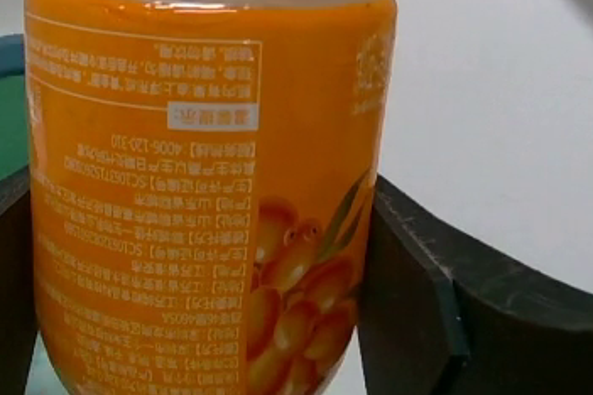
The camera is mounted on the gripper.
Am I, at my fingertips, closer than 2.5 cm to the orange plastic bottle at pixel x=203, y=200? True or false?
False
